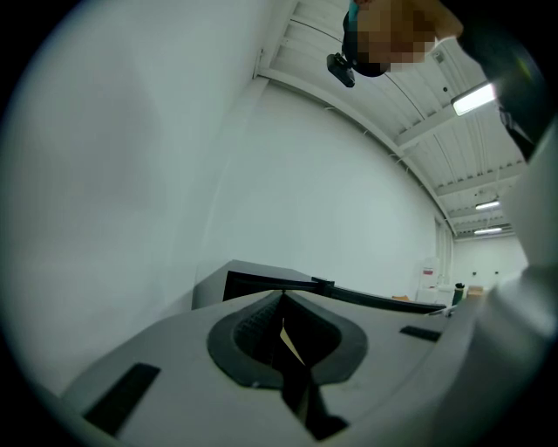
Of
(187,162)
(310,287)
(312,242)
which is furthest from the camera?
(312,242)

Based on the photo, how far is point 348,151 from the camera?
3.722 ft

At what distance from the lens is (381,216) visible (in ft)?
3.74

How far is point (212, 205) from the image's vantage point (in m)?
0.67

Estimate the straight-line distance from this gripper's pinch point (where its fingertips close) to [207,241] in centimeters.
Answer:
66.3

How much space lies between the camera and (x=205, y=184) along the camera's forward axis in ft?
2.21

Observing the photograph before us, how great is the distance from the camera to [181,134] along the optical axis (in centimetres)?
43.6

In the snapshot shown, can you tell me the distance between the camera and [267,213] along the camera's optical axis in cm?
78.0

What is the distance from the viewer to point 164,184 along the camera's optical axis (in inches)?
17.25

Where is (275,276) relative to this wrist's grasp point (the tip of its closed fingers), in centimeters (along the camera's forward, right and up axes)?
(35.3, -2.0, -14.3)

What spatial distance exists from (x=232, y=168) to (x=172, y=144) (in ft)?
1.25

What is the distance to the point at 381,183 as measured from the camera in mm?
1239

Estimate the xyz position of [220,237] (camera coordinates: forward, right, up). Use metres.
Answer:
(0.671, -0.318, -0.076)

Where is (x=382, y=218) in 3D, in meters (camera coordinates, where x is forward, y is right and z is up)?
(1.143, 1.052, 0.044)

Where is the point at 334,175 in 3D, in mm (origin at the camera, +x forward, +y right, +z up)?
(1009, 457, 398)

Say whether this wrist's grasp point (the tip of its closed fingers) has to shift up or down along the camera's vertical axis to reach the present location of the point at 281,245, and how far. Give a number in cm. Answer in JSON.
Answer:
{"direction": "down", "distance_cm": 8.3}

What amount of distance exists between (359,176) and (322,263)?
0.91 meters

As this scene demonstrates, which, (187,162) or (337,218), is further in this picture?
(337,218)

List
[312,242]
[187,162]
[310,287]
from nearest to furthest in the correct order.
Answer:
1. [310,287]
2. [187,162]
3. [312,242]

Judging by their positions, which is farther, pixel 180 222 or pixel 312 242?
pixel 312 242

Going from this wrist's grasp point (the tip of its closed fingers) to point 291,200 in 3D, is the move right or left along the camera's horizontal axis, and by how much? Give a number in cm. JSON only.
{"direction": "right", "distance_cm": 7.3}

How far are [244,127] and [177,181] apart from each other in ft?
2.05

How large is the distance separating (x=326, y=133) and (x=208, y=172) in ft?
3.63

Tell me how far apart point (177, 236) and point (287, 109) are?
1.33 metres

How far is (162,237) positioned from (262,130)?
95.1 cm

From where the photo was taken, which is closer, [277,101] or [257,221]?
[257,221]

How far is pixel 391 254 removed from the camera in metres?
1.13
